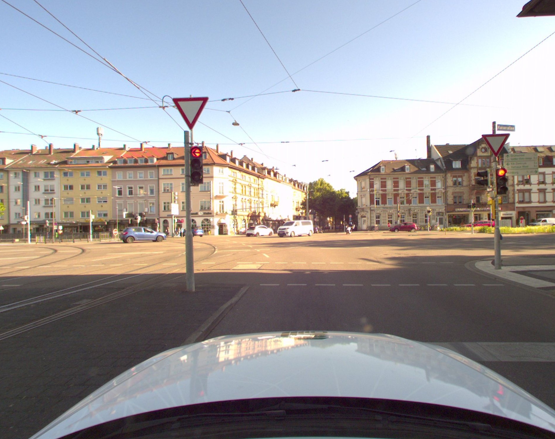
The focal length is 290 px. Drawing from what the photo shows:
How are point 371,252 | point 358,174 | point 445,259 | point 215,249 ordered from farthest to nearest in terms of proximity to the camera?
1. point 358,174
2. point 215,249
3. point 371,252
4. point 445,259

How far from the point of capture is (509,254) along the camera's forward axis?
11863 mm

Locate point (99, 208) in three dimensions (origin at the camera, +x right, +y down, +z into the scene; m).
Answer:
(-36.03, -2.10, 61.73)

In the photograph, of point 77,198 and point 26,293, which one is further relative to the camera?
point 77,198

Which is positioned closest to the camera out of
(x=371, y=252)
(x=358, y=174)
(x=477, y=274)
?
(x=477, y=274)

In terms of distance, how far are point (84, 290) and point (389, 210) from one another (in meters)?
55.9

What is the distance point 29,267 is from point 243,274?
358 inches

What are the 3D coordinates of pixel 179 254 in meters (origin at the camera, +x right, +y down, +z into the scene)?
(-4.84, 1.76, 14.84)

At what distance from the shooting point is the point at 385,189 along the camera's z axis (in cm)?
5589

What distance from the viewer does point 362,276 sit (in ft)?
26.1

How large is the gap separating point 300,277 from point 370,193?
52168mm

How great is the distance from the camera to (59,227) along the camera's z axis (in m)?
59.7

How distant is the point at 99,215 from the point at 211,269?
6291 cm

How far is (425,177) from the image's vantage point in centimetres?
5519

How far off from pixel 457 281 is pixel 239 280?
18.5 ft

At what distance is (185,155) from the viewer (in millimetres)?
6553

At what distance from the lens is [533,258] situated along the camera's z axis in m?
9.77

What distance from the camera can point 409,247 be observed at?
619 inches

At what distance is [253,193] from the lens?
236ft

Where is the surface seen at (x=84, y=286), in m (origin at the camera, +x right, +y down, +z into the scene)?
(-4.74, 1.64, 7.50)

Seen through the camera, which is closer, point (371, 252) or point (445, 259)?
point (445, 259)

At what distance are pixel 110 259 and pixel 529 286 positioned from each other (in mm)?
15425

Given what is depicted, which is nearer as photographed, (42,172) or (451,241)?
(451,241)
